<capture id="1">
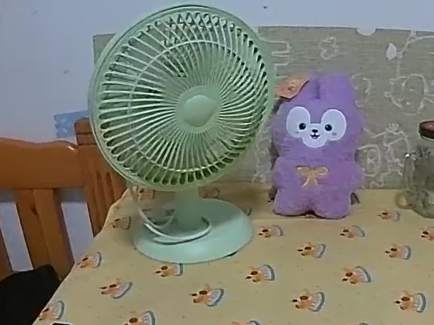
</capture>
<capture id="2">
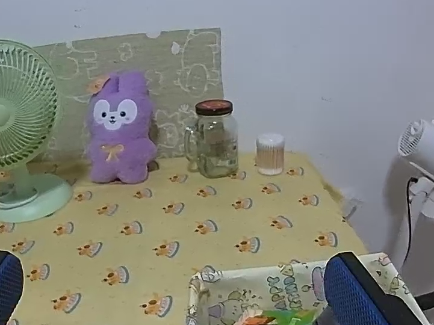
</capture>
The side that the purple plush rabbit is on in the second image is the left.
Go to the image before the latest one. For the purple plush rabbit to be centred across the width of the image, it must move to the left.
